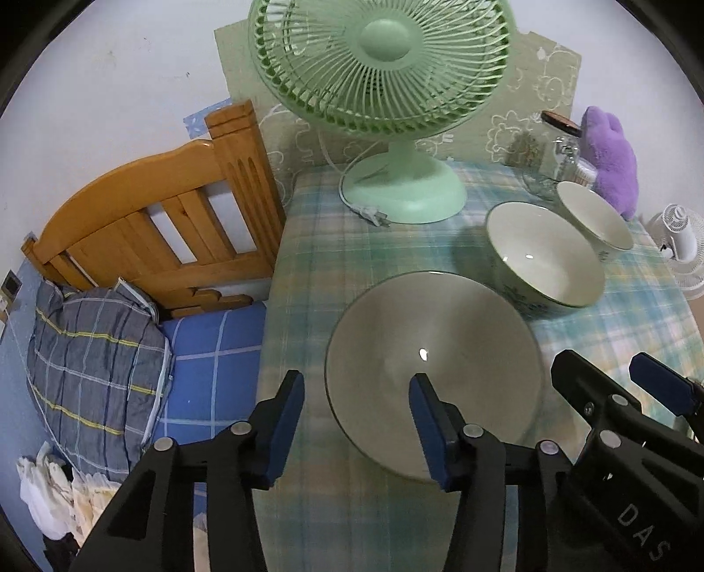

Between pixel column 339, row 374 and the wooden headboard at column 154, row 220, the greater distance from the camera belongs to the wooden headboard at column 154, row 220.
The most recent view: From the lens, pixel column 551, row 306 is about 16.1 cm away.
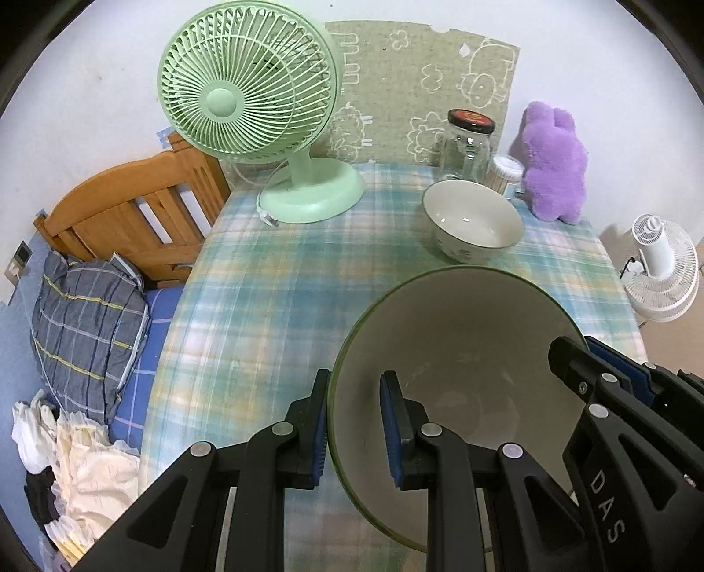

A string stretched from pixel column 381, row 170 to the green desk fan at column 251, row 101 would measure 30.1 cm.
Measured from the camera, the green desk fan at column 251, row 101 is 18.4 cm away.
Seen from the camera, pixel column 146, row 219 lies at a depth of 56.1 cm.
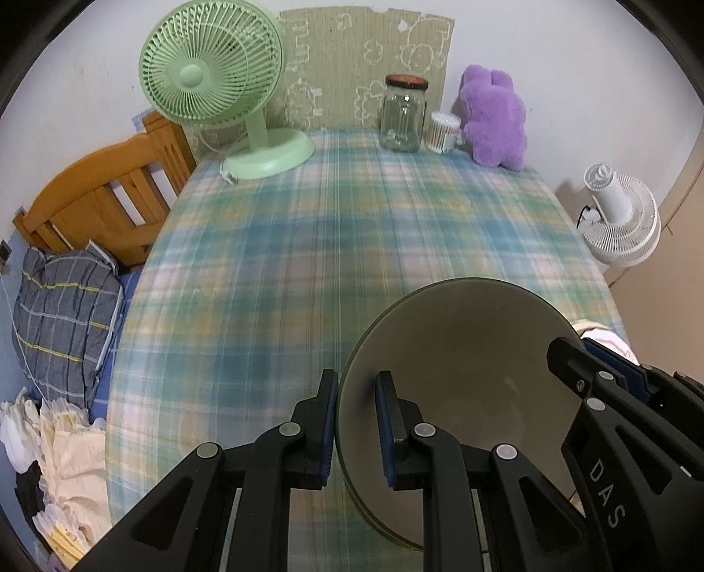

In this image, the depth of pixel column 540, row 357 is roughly 12.0 cm.
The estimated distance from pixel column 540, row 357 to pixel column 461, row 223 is 26.3 cm.
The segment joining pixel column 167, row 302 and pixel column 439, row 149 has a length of 50.4 cm.
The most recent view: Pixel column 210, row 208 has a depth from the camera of 35.5 cm.
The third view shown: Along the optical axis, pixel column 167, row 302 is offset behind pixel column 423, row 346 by 13.9 cm.
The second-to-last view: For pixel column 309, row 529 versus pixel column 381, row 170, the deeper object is pixel column 381, row 170.
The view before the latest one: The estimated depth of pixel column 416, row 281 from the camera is 11.9 cm.
